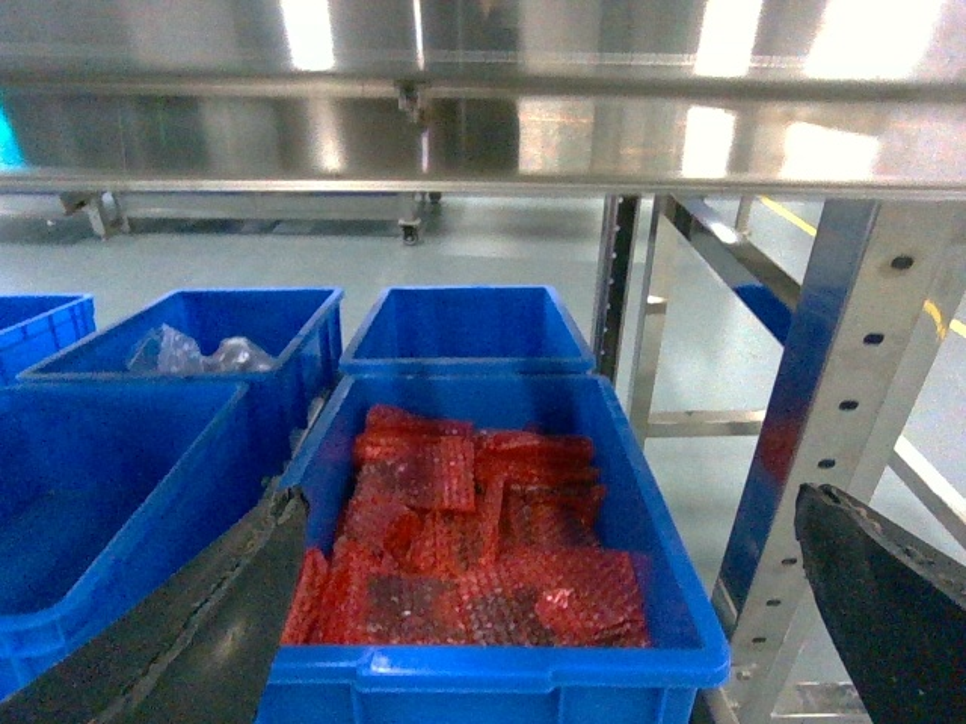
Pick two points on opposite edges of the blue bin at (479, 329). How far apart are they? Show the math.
Real span ~ 34.3 cm
Opposite edges: (358, 331), (577, 329)
Span in the image = sqrt((577 - 358)**2 + (331 - 329)**2) = 219 px
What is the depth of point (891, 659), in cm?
7.9
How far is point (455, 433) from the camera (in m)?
0.76
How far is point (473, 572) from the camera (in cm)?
55.3
